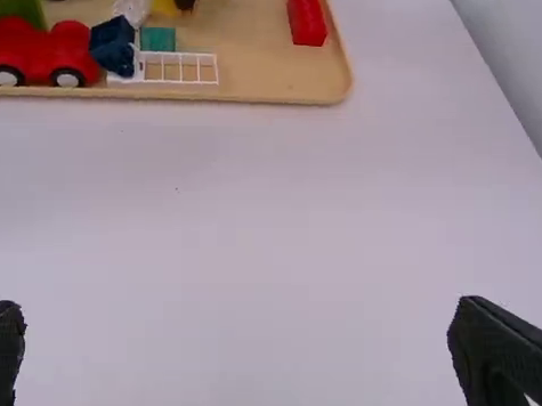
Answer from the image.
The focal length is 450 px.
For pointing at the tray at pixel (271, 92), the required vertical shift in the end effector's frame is down.
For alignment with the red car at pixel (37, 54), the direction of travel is left.
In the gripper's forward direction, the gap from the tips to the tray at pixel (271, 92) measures 33.6 cm.
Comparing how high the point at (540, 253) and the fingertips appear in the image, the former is higher.
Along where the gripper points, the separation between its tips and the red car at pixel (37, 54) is 29.2 cm.
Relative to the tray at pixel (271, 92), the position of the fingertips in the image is lower.
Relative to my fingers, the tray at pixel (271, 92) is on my right.
